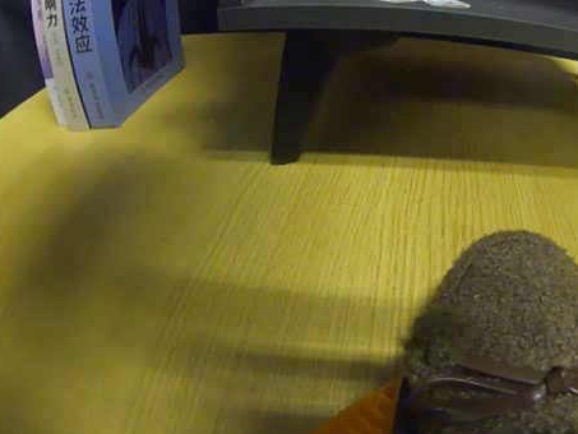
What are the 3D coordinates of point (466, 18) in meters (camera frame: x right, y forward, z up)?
(0.081, 0.176, 0.117)

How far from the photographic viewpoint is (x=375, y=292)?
0.200 meters

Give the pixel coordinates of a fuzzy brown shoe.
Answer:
(527, 335)

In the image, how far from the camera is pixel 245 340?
190 mm

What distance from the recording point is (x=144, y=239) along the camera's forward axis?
0.253m

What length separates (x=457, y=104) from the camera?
0.349 m

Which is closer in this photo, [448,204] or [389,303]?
[389,303]

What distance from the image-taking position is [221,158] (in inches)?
12.32

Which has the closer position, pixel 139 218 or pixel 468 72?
pixel 139 218

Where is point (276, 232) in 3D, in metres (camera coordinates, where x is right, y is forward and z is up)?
(-0.008, 0.243, -0.010)

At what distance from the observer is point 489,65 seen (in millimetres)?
430

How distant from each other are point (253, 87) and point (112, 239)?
9.42 inches

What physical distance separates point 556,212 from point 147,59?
42.5cm

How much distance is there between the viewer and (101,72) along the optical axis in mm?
341

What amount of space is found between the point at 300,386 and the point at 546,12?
0.922 ft

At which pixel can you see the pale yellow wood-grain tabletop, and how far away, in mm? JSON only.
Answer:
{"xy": [125, 296], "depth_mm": 220}

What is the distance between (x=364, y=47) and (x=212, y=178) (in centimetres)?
14.4

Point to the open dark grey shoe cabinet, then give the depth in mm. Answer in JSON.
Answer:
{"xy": [495, 9], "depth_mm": 187}

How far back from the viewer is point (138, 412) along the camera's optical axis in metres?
0.165

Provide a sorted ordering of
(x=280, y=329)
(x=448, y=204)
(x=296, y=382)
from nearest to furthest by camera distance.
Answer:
1. (x=296, y=382)
2. (x=280, y=329)
3. (x=448, y=204)
